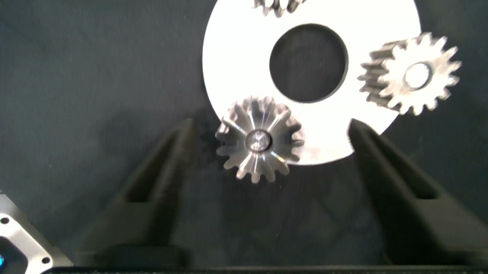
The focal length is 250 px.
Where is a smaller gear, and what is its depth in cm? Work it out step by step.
Position in the image: (407, 77)
Endpoints: (401, 40), (420, 112)
Size in pixels = √((420 - 401)² + (112 - 40)²) = 74 px
Physical size ≈ 4.1 cm
Distance from the camera = focal length · physical size / size in pixels = 250 · 4.1 / 74 = 13.9 cm
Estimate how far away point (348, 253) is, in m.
0.202
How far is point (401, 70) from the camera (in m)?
0.131
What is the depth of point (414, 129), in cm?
17.2
